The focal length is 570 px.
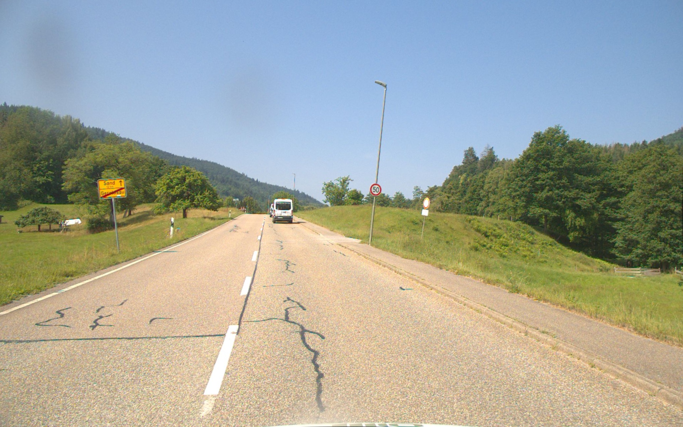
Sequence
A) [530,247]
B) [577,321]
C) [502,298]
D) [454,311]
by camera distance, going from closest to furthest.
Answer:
[577,321], [454,311], [502,298], [530,247]

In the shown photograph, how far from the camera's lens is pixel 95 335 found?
7.19 metres

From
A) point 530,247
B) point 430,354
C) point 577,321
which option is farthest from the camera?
point 530,247

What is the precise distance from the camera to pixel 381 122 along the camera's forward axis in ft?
93.1

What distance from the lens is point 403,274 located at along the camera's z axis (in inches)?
570

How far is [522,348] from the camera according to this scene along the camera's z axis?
21.8 ft

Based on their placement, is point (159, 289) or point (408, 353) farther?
point (159, 289)

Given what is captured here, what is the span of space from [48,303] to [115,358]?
14.2ft

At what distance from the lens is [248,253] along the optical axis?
2049 centimetres

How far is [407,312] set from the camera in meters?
8.99

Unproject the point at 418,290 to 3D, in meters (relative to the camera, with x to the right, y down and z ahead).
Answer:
(1.44, 1.54, 11.50)

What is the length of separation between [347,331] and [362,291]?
3833mm

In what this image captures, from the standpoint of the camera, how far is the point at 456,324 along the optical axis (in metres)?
8.01

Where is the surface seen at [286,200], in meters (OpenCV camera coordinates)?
(-6.19, -0.95, 59.17)

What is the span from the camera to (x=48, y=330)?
295 inches

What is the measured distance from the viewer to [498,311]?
8719 millimetres

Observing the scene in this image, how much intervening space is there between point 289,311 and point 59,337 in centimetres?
328

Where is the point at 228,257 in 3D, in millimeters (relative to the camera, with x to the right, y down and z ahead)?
(-3878, 1488, 18860)

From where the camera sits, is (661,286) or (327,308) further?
(661,286)

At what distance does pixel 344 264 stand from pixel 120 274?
6.22 meters

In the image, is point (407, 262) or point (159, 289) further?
point (407, 262)

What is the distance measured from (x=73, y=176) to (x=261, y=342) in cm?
7778

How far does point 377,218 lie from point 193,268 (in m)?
41.0
